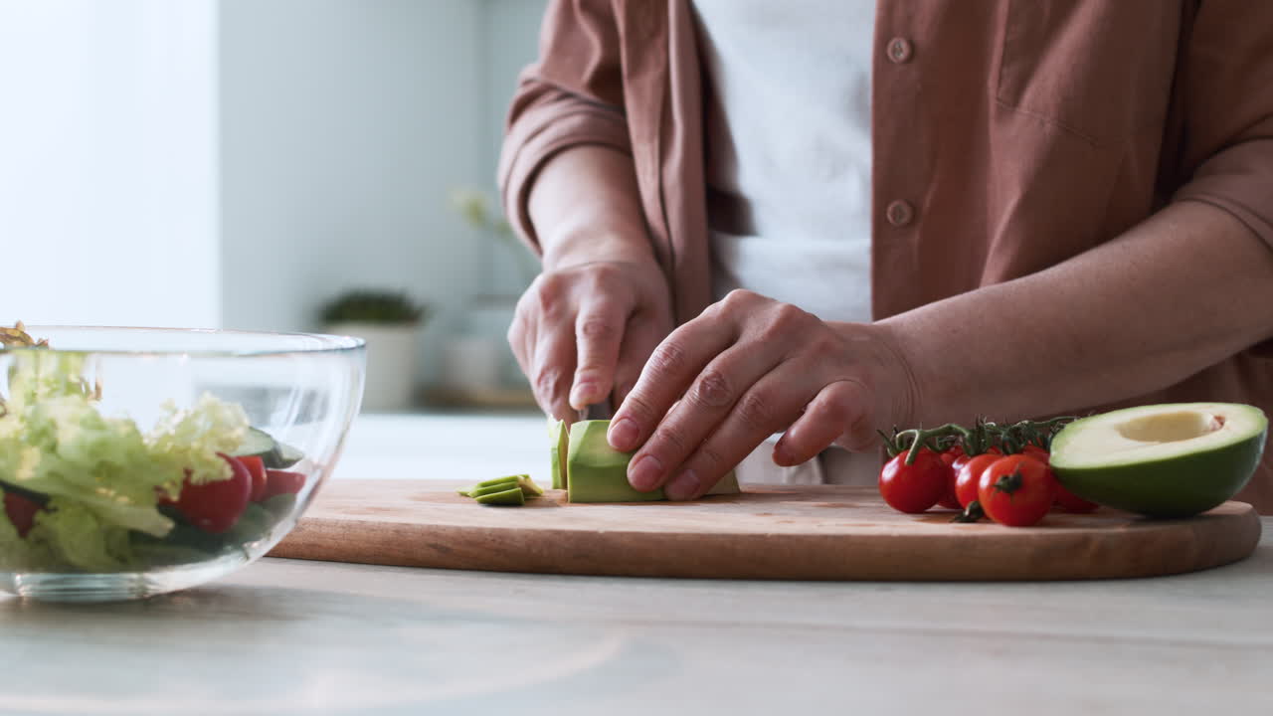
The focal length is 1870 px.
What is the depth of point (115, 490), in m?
0.723
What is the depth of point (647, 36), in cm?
132.8
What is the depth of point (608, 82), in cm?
139.8
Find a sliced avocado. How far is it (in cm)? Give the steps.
Location: (612, 469)
Edge pixels: (567, 457), (736, 493)
Span in the image = √((736 - 567)² + (493 - 457)²) = 173 px
Actual span ≈ 9.4 cm
Distance from the camera = focal length × actual span / span in the image = 1870 × 9.4 / 173 = 101.6 cm
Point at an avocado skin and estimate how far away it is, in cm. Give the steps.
Location: (1169, 480)
Edge pixels: (1069, 490), (1258, 462)
Span in the image = √((1258 - 1069)² + (490 - 462)²) = 191 px
Actual span ≈ 9.0 cm
Distance from the camera = focal length × actual span / span in the image = 1870 × 9.0 / 191 = 88.1 cm
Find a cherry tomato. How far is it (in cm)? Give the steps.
Location: (217, 499)
Edge pixels: (189, 520), (251, 474)
Span in the image = √((251 - 189)² + (520 - 474)²) = 77 px
Actual span ≈ 3.1 cm
Distance from the camera = focal length × actual span / span in the image = 1870 × 3.1 / 77 = 75.3 cm
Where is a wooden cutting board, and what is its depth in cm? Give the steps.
Location: (745, 534)
Edge pixels: (302, 526), (1249, 549)
Span in the image = √((1249 - 302)² + (549 - 526)²) = 947 px
Actual span ≈ 44.3 cm
Distance from the camera = focal length × actual span / span in the image = 1870 × 44.3 / 947 = 87.5 cm
